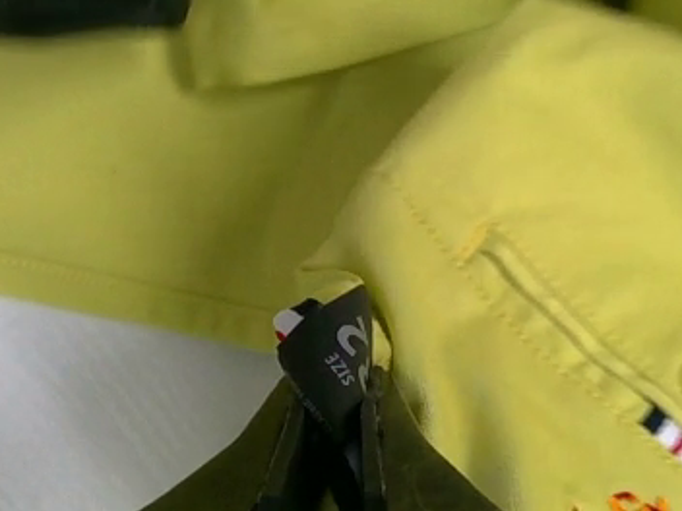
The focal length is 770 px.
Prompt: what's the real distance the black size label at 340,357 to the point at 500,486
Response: Around 0.048 m, point to point.

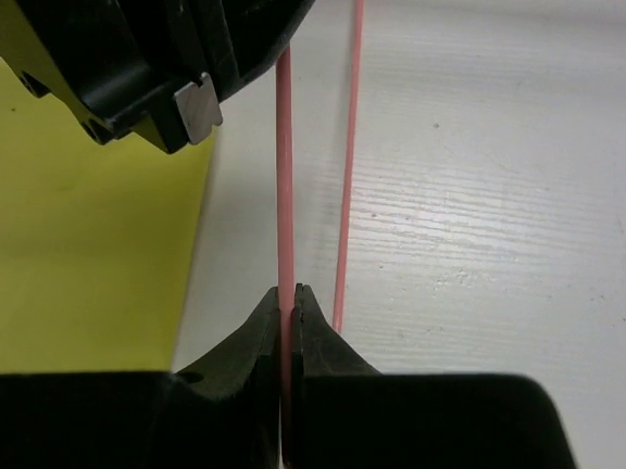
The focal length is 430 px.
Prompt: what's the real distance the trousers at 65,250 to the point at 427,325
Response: Around 0.187 m, point to point.

